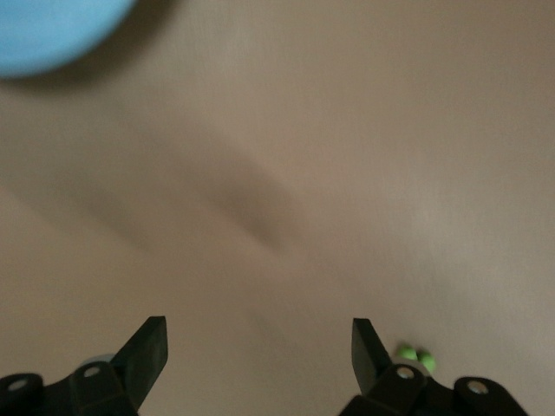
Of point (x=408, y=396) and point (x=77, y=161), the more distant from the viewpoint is point (x=77, y=161).
